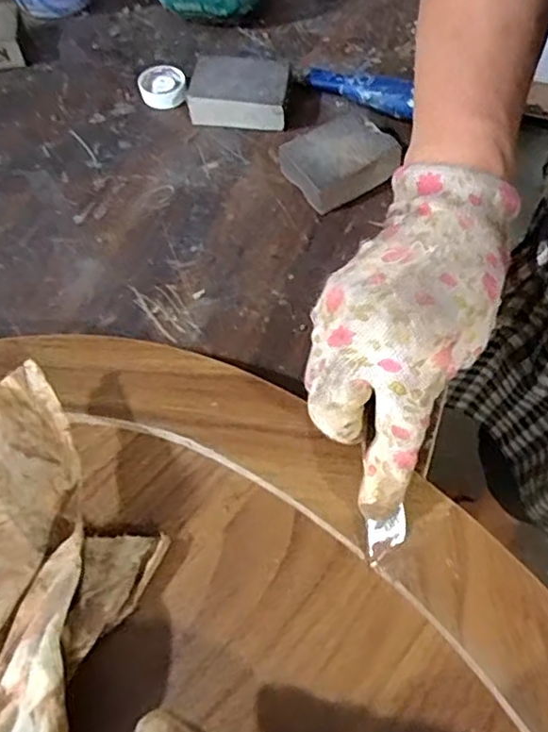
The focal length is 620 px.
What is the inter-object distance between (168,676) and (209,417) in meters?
0.108

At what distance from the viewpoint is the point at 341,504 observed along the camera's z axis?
0.952 ft

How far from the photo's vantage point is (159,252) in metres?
0.396

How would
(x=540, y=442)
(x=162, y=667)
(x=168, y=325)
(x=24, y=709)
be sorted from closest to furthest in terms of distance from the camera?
(x=24, y=709), (x=162, y=667), (x=168, y=325), (x=540, y=442)

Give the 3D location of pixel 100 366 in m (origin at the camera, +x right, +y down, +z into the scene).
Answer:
(-0.086, -0.002, 0.330)

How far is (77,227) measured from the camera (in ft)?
1.343

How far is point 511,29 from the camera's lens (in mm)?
279

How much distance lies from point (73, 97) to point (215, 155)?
4.94 inches

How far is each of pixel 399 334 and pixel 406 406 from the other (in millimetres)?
30

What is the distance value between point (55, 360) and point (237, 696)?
17.8cm

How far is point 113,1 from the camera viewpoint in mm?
510

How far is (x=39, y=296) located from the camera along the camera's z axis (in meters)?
0.387

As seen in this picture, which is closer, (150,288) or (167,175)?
(150,288)

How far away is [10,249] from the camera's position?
1.320 ft

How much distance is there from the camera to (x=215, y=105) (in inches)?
16.99

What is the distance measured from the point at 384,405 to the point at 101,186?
27.2cm

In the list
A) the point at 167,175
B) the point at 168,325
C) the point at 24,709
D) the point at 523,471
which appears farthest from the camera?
the point at 523,471

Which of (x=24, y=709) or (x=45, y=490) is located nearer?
(x=24, y=709)

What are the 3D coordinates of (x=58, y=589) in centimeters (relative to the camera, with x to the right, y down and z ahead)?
(-8.1, 8.4, 26.4)

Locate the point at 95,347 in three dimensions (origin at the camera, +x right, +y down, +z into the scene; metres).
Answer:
(-0.090, -0.012, 0.335)

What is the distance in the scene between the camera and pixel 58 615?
260mm

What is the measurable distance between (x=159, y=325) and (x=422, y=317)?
183 mm
